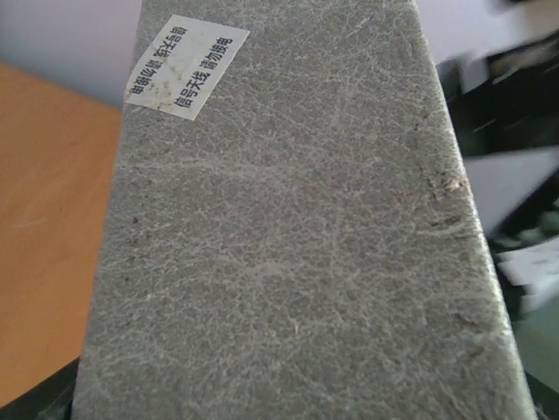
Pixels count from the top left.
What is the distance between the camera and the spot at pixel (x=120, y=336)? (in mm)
62
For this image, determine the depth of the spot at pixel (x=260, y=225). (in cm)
6.8
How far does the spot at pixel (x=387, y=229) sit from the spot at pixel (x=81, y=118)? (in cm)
62.6
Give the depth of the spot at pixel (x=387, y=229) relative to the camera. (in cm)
6.5
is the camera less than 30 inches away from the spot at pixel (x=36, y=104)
yes
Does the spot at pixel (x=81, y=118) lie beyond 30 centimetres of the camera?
yes
